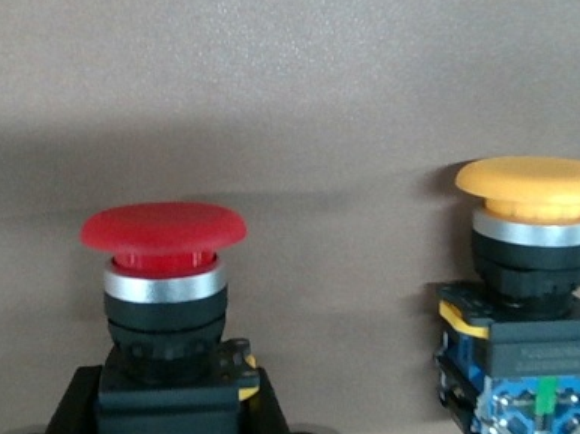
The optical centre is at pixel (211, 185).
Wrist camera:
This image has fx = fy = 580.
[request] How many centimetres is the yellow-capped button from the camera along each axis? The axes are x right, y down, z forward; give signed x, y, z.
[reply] (7.7, 0.1, 14.0)
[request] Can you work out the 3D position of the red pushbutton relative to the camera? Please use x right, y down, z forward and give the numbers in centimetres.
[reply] (-1.2, 1.2, 12.5)
